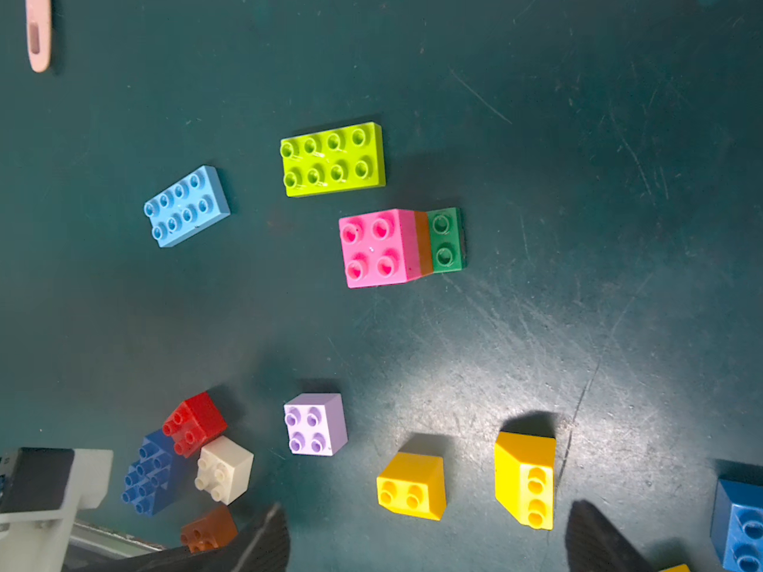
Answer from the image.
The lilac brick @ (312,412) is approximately 37 mm in width.
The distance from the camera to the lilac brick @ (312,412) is 247 mm.
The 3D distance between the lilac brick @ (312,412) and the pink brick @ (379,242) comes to 119 mm.
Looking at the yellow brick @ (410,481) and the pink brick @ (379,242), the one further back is the yellow brick.
